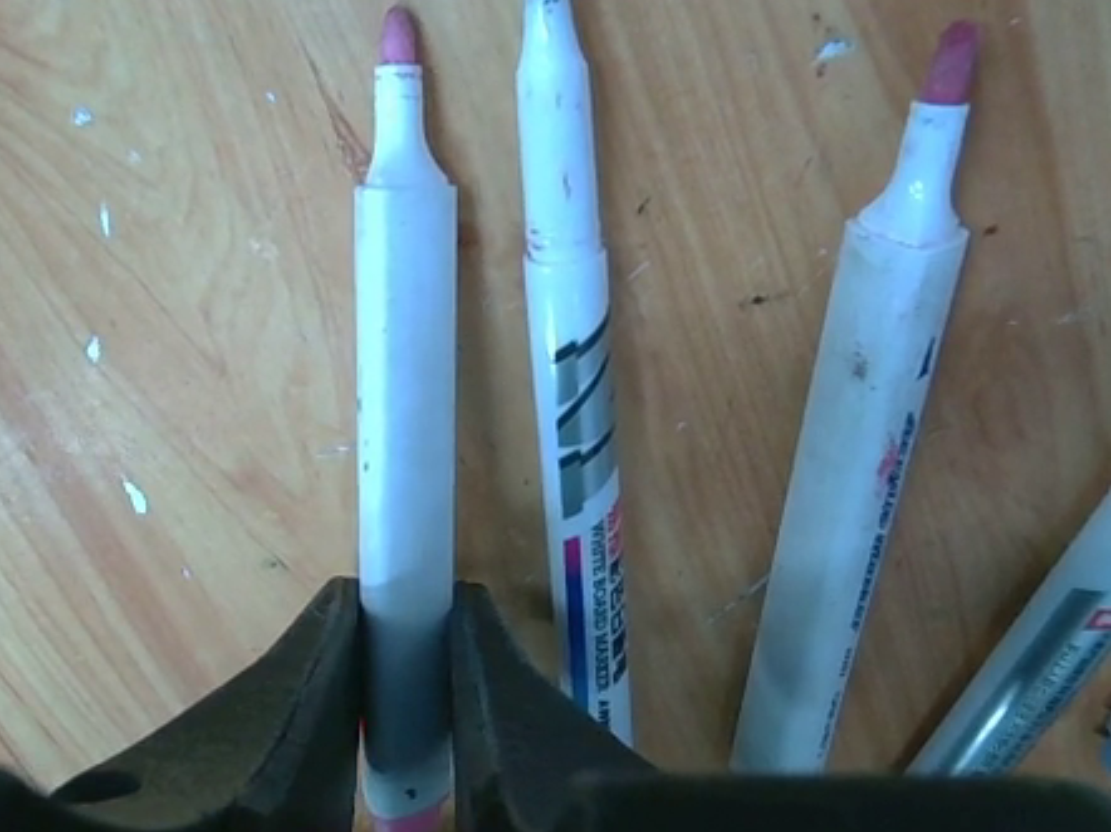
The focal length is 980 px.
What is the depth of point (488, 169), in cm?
11.9
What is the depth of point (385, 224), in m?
0.117
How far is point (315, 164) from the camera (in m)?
0.124
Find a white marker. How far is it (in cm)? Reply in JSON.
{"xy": [403, 197], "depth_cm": 11.6}
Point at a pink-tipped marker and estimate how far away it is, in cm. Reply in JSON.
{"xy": [951, 71], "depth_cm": 9.7}
